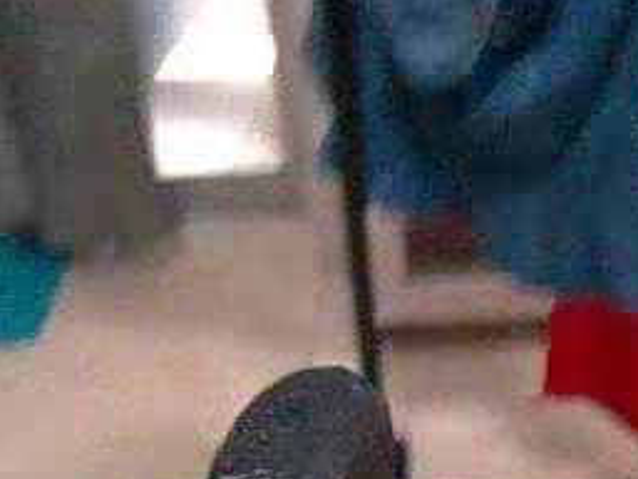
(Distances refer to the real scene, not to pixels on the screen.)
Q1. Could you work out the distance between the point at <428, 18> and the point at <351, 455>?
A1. 682 mm

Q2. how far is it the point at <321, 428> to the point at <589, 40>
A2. 629 mm

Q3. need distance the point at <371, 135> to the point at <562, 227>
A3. 171 mm

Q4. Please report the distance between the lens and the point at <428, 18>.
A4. 734 mm

